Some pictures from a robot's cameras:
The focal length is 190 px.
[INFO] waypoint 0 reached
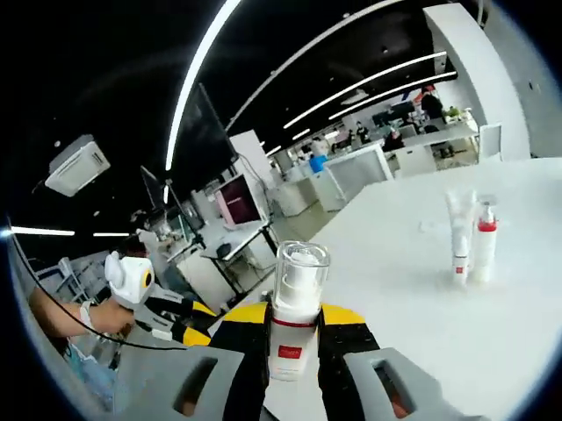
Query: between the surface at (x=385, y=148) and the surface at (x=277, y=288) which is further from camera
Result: The surface at (x=385, y=148)
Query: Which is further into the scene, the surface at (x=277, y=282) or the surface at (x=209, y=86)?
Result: The surface at (x=209, y=86)
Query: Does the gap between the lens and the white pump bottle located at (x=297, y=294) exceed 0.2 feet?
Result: Yes
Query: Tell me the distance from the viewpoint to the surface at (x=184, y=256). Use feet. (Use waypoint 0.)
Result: 5.1 feet
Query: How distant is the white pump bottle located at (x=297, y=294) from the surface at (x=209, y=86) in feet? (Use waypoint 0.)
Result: 10.1 feet
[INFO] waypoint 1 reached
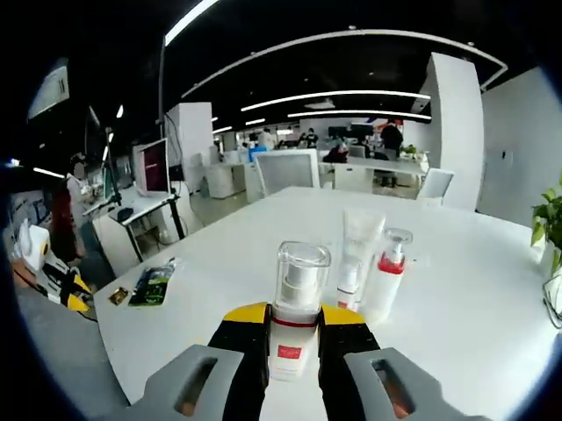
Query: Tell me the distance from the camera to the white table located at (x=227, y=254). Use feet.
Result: 1.6 feet
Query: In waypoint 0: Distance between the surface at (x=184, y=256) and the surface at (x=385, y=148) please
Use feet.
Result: 8.8 feet
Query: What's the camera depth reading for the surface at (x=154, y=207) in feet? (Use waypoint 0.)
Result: 3.3 feet
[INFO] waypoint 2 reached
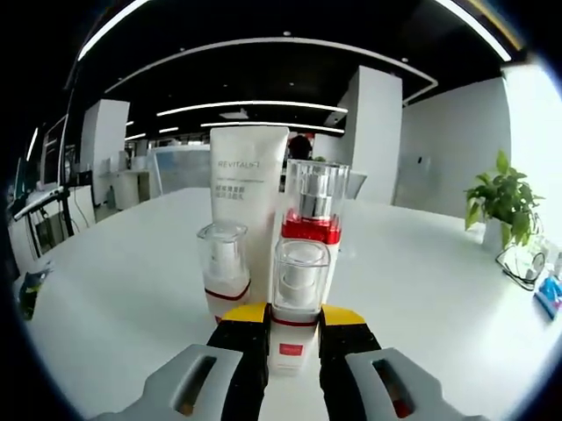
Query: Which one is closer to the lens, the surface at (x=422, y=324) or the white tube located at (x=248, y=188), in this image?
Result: The white tube located at (x=248, y=188)
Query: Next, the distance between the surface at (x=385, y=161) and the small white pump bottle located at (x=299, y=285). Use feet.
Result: 9.2 feet
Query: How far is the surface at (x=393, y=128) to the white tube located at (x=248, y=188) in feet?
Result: 9.6 feet
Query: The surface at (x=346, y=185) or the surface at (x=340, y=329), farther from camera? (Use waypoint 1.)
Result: The surface at (x=346, y=185)
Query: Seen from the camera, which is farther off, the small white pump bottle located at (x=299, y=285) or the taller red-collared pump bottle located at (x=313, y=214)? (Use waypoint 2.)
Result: The taller red-collared pump bottle
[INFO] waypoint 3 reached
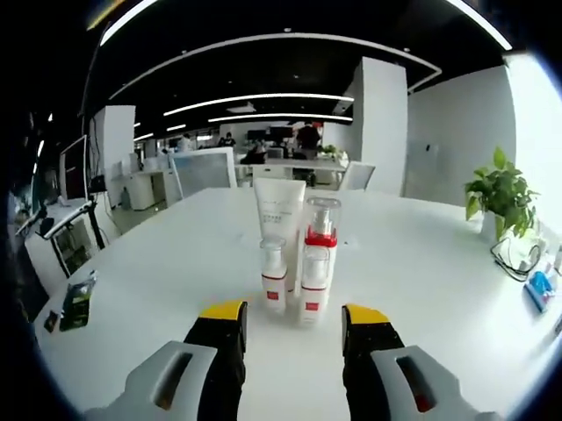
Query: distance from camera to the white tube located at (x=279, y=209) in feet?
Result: 0.7 feet
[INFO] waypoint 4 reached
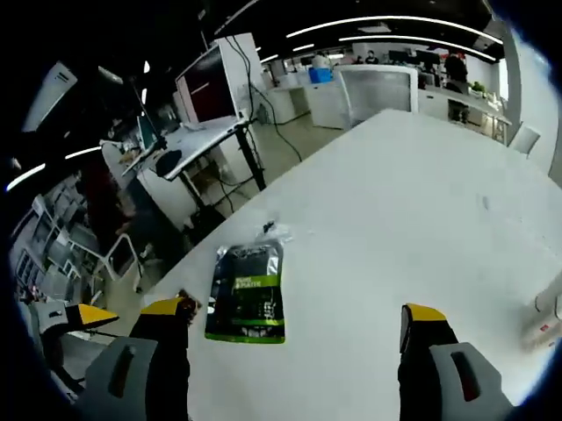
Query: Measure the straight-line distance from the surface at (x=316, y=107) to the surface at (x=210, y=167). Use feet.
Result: 5.7 feet
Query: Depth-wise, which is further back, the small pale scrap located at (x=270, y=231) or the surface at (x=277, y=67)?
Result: The surface at (x=277, y=67)
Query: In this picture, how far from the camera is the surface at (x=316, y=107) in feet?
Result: 7.8 feet
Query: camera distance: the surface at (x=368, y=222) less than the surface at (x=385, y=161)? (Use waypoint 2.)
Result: Yes
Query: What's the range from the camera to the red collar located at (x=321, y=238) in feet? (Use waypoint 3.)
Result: 0.7 feet
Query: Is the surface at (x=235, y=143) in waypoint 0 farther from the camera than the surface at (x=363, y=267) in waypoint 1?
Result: Yes
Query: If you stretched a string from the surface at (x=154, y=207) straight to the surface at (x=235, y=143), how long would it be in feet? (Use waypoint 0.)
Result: 13.2 feet
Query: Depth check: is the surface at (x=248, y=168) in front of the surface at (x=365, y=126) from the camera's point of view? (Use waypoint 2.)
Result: Yes
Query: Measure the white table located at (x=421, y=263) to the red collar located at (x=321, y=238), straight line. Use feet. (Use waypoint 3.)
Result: 1.1 feet
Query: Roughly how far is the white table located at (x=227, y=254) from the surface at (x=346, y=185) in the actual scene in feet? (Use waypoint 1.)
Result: 6.6 feet
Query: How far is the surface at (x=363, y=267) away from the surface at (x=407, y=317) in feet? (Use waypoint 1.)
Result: 0.5 feet
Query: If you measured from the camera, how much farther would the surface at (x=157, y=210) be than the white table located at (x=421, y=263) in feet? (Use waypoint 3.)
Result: 7.7 feet
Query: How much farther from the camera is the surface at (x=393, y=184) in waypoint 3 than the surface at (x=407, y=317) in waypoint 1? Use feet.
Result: 7.4 feet
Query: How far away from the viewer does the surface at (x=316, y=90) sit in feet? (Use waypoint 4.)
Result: 7.1 feet
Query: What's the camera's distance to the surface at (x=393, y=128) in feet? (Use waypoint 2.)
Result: 7.3 feet
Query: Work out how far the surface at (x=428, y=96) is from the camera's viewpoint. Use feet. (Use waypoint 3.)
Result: 6.7 feet
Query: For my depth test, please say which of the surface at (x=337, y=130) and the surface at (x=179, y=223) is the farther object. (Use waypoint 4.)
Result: The surface at (x=337, y=130)
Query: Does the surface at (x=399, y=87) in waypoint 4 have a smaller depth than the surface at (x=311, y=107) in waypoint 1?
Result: Yes
